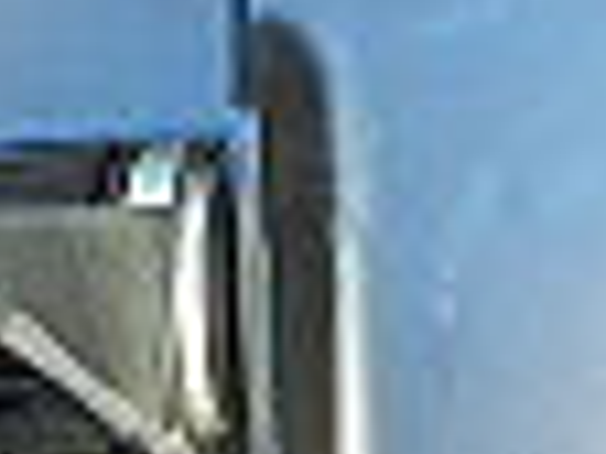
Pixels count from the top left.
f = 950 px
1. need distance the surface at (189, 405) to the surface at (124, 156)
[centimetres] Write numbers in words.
nine centimetres
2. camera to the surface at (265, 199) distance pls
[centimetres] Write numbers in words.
thirty-eight centimetres
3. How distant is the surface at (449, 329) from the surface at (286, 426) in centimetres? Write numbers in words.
seven centimetres
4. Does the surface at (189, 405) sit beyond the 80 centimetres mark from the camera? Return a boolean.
false
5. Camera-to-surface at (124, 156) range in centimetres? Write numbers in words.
thirty-three centimetres
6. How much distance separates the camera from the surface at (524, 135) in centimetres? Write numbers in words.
thirty-seven centimetres
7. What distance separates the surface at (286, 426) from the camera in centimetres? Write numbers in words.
thirty-seven centimetres
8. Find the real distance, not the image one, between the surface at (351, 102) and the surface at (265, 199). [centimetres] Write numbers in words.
five centimetres
